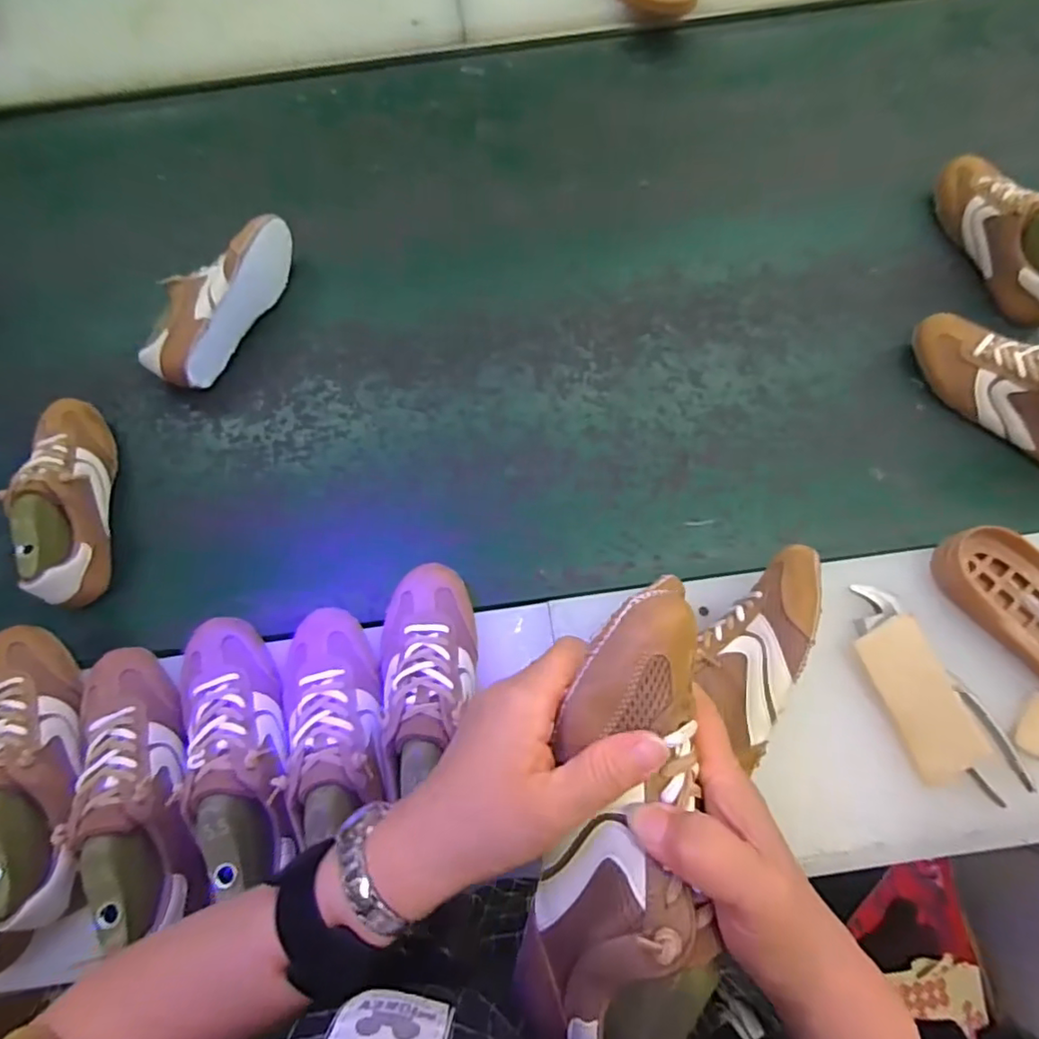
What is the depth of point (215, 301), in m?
0.640
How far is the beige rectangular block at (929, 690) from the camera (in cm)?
48.4
